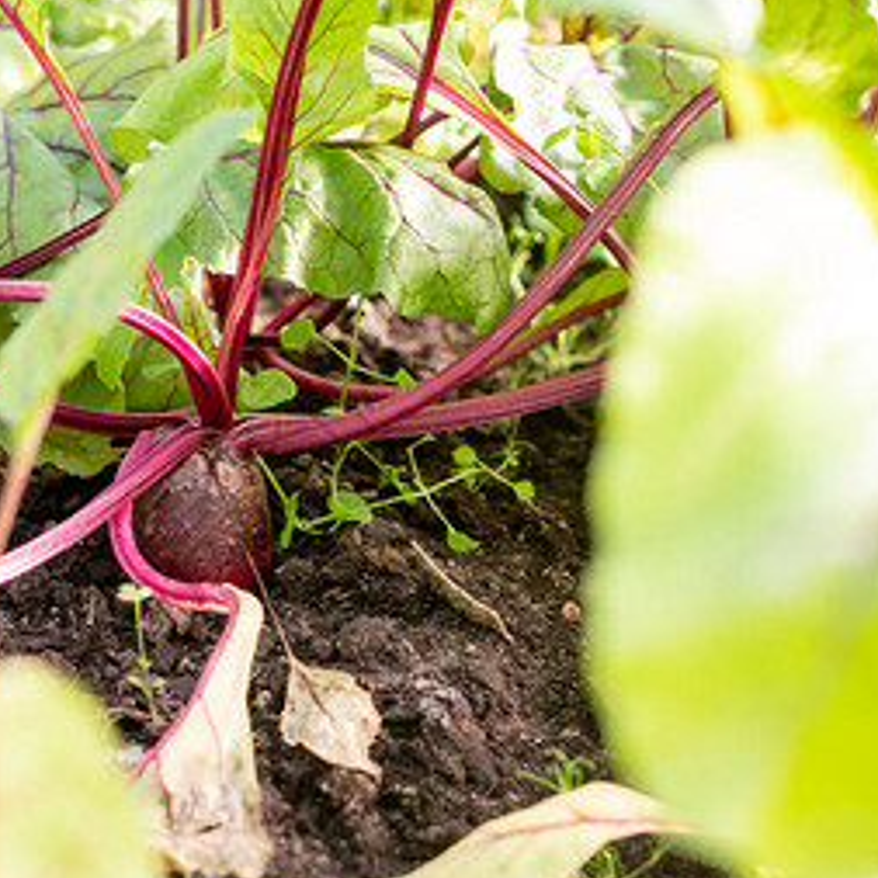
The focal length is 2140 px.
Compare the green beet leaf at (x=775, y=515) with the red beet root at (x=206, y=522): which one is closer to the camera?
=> the green beet leaf
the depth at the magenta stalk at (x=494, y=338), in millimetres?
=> approx. 780 millimetres
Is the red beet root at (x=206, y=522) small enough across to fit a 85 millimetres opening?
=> yes
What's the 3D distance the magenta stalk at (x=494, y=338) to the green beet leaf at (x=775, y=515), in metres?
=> approx. 0.325 metres
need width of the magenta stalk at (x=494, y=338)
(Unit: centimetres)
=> approx. 0.8 centimetres
